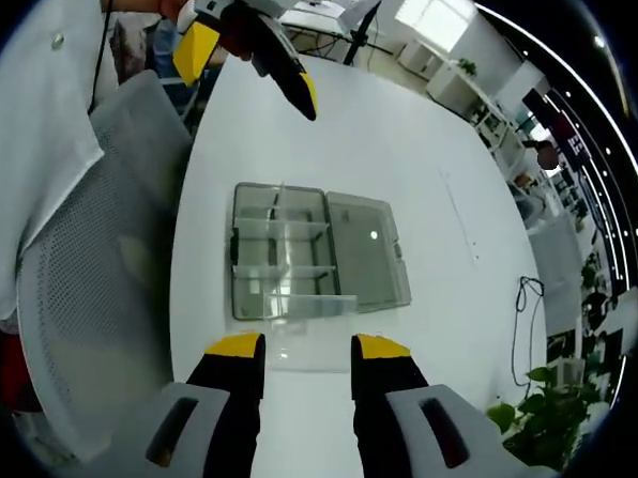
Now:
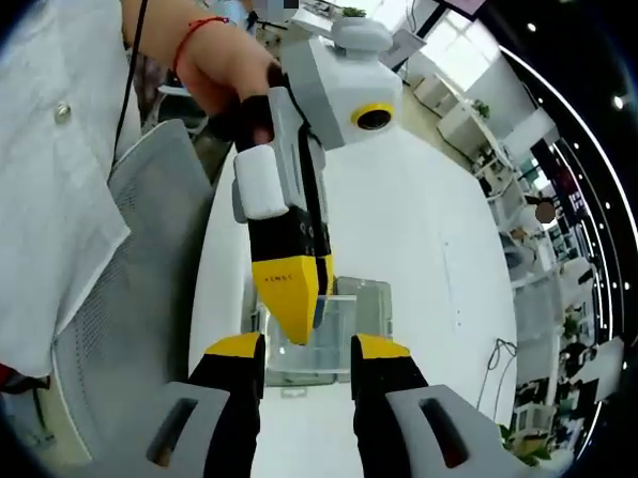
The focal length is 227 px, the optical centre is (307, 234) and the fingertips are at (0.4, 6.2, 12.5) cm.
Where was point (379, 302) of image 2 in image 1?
[381, 223]
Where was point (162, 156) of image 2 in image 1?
[137, 101]
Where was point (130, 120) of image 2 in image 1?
[107, 71]
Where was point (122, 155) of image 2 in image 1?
[101, 100]
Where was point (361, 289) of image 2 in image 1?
[357, 207]
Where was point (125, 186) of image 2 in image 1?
[103, 126]
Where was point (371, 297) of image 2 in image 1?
[371, 218]
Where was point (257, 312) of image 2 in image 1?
[238, 224]
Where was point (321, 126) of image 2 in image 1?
out of view
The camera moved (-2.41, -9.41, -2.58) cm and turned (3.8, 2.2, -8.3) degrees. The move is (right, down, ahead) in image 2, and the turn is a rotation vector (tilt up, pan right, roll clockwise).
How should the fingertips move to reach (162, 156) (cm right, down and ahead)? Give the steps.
Match in image 1: (137, 101)
Lens distortion: too large to triangulate
Depth ≈ 21.9 cm
Right of the camera ≈ -17.4 cm
Down from the camera ≈ -9.4 cm
From the fingertips = (right, down, depth) − fingertips = (-17.4, -9.4, 21.9) − (0.4, 6.2, 12.5) = (-17.8, -15.6, 9.4) cm
Between the fingers? no
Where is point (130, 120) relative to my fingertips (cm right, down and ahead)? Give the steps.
Match in image 1: (107, 71)
Lens distortion: too large to triangulate
Depth ≈ 15.5 cm
Right of the camera ≈ -18.1 cm
Down from the camera ≈ -11.7 cm
From the fingertips = (right, down, depth) − fingertips = (-18.1, -11.7, 15.5) − (0.4, 6.2, 12.5) = (-18.5, -17.9, 3.0) cm
Between the fingers? no
